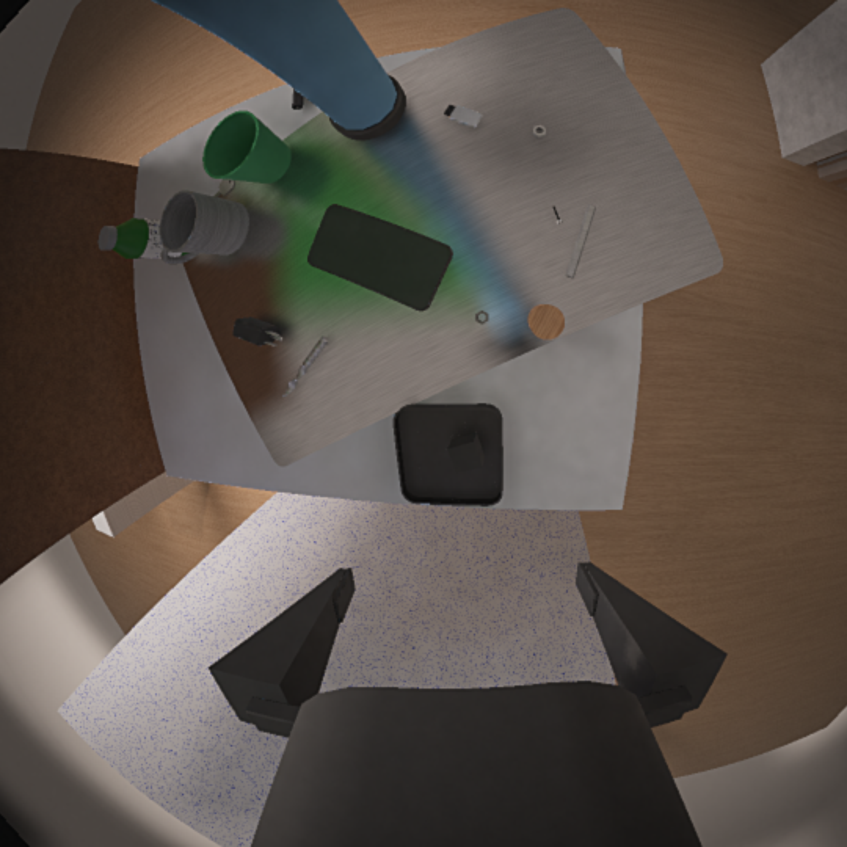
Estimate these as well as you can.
To get the tool pointing straight at the plug near (x=256, y=331), which way do I go and by how much?
1. left 239 mm, up 110 mm
2. right 239 mm, up 110 mm
3. right 239 mm, down 110 mm
4. left 239 mm, down 110 mm
Answer: 1
Could you tell me how far to the left or right the phone is from the fingers?
1. right 87 mm
2. left 87 mm
Answer: 2
Up or down in the image to point at the phone?
1. down
2. up
Answer: 2
Tell me the distance from the viewpoint to the drill bit near (x=306, y=364).
1. 775 mm
2. 1435 mm
3. 2656 mm
4. 419 mm
Answer: 4
I need the approach-axis distance from the fingertips to the phone.
1. 283 mm
2. 532 mm
3. 1889 mm
4. 1003 mm
Answer: 1
does the gripper need to shift left to line up with the cylinder
1. No
2. Yes
Answer: 1
does the gripper need to shift left to line up with the drill bit near (x=306, y=364)
1. Yes
2. No
Answer: 1
Find: distance between gripper tips and the tray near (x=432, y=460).
1. 311 mm
2. 158 mm
3. 436 mm
4. 221 mm
Answer: 1
